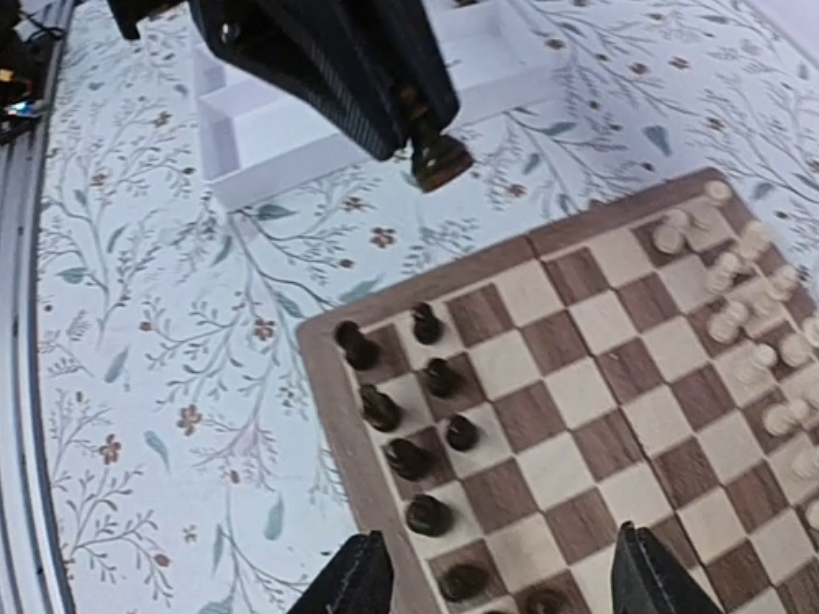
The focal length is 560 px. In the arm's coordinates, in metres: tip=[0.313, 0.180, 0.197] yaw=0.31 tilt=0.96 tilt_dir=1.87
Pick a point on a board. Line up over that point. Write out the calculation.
Board: pixel (616, 415)
Spot straight below the gripper: (494, 559)
Gap right in the image ≈ 0.063 m
Gap up in the image ≈ 0.069 m
Image right, in the arm's axes = (cos(yaw), sin(yaw)) = (cos(0.31), sin(0.31)) = (0.952, 0.305)
Image up, in the arm's axes = (-sin(yaw), cos(yaw)) = (-0.305, 0.952)
Move = gap right * image right + gap up * image up = 0.063 * (0.952, 0.305) + 0.069 * (-0.305, 0.952) = (0.039, 0.085) m
Target = tip + move = (0.313, 0.180) + (0.039, 0.085) = (0.352, 0.265) m
Length of the move = sqrt(0.039^2 + 0.085^2) = 0.094 m
Lined up before moving (within 0.02 m)? 0.094 >= 0.02, so no
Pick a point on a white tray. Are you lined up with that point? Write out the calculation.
White tray: pixel (485, 30)
Spot straight below the gripper: (494, 559)
Gap right in the image ≈ 0.002 m
Gap up in the image ≈ 0.405 m
Image right, in the arm's axes = (cos(yaw), sin(yaw)) = (cos(0.31), sin(0.31)) = (0.952, 0.305)
Image up, in the arm's axes = (-sin(yaw), cos(yaw)) = (-0.305, 0.952)
Move = gap right * image right + gap up * image up = 0.002 * (0.952, 0.305) + 0.405 * (-0.305, 0.952) = (-0.122, 0.386) m
Target = tip + move = (0.313, 0.180) + (-0.122, 0.386) = (0.191, 0.566) m
Length of the move = sqrt((-0.122)^2 + 0.386^2) = 0.405 m
Lined up (within 0.02 m)? 0.405 >= 0.02, so no
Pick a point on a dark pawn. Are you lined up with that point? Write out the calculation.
Dark pawn: pixel (362, 352)
Spot straight below the gripper: (494, 559)
Gap right in the image ≈ -0.064 m
Gap up in the image ≈ 0.101 m
Image right, in the arm's axes = (cos(yaw), sin(yaw)) = (cos(0.31), sin(0.31)) = (0.952, 0.305)
Image up, in the arm's axes = (-sin(yaw), cos(yaw)) = (-0.305, 0.952)
Move = gap right * image right + gap up * image up = -0.064 * (0.952, 0.305) + 0.101 * (-0.305, 0.952) = (-0.092, 0.077) m
Target = tip + move = (0.313, 0.180) + (-0.092, 0.077) = (0.221, 0.257) m
Length of the move = sqrt((-0.092)^2 + 0.077^2) = 0.120 m
Lined up (within 0.02 m)? 0.120 >= 0.02, so no
